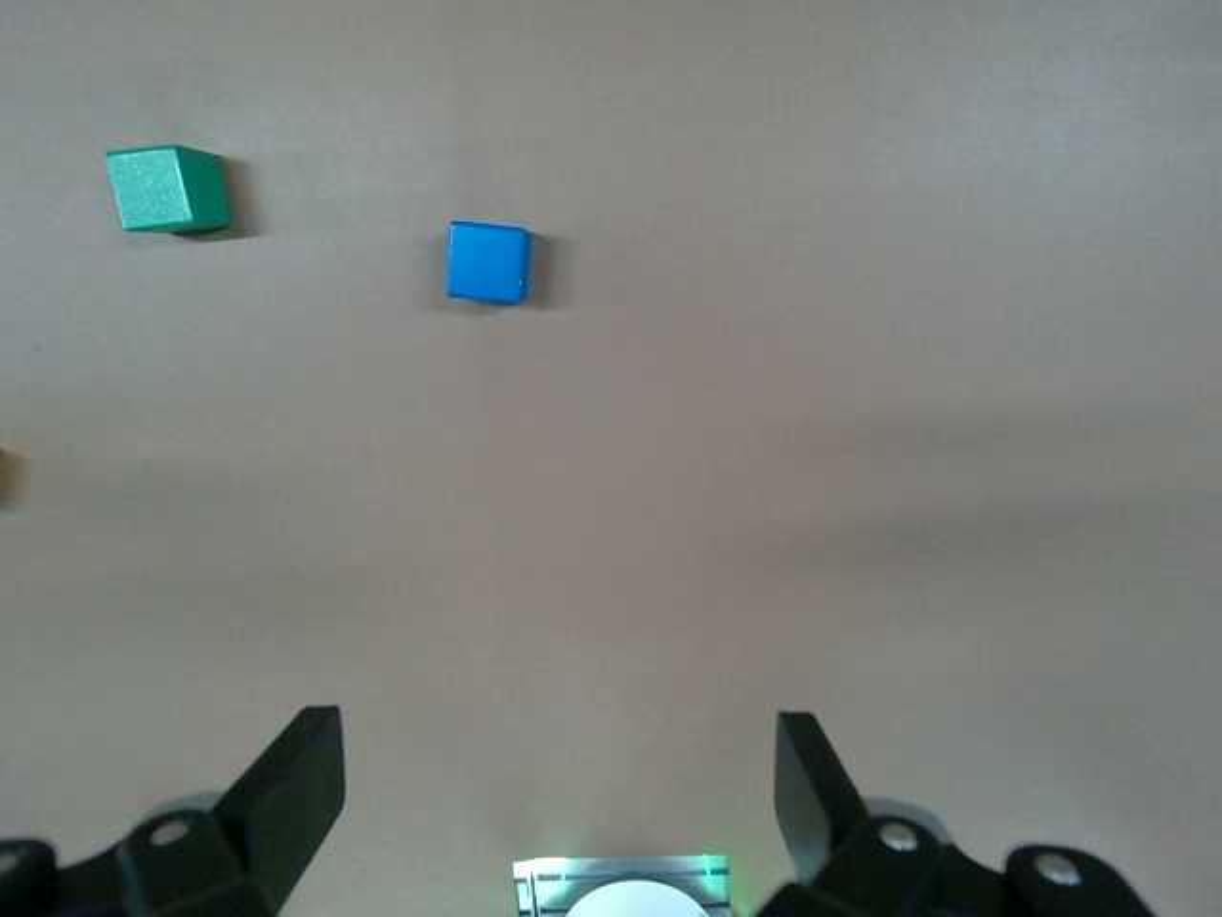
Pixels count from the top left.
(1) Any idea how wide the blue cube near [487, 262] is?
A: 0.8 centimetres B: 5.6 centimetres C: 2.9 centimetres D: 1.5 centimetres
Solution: B: 5.6 centimetres
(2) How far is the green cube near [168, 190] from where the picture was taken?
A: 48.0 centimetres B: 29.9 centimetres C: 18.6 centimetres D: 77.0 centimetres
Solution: A: 48.0 centimetres
